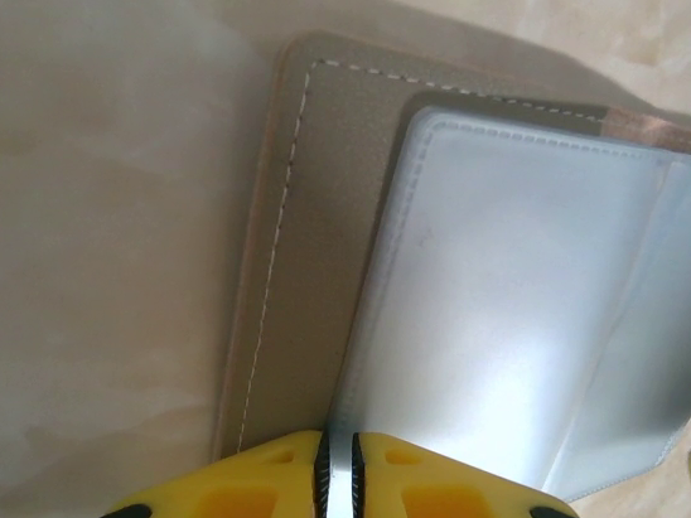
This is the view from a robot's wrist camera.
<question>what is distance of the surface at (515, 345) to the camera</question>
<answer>around 9.8 centimeters</answer>
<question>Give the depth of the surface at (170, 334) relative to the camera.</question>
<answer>around 7.3 centimeters</answer>
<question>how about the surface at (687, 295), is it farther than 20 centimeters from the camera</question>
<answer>no</answer>
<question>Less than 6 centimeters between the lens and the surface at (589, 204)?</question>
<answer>no</answer>
